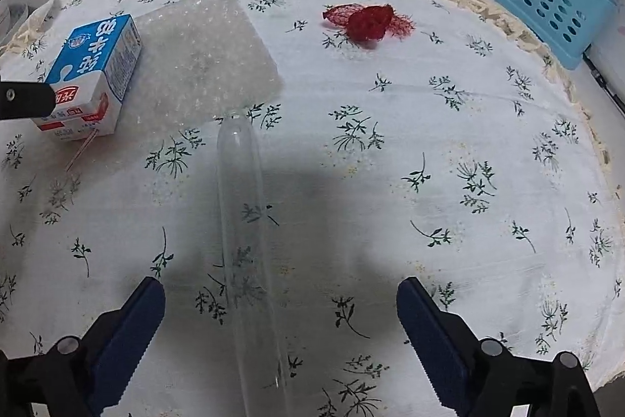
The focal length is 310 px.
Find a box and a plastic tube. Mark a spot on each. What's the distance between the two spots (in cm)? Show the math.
Box: pixel (89, 78), depth: about 18.3 cm
Plastic tube: pixel (243, 210), depth: about 19.2 cm
Difference in the image plane: about 15.1 cm
Depth difference = 19.2 - 18.3 = 0.9 cm
Straight-line distance = sqrt(difference in the image plane^2 + depth difference^2) = sqrt(15.1^2 + 0.9^2) = 15.1 cm
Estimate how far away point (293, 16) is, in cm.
27.2
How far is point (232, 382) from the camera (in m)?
0.15
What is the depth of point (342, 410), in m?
0.14
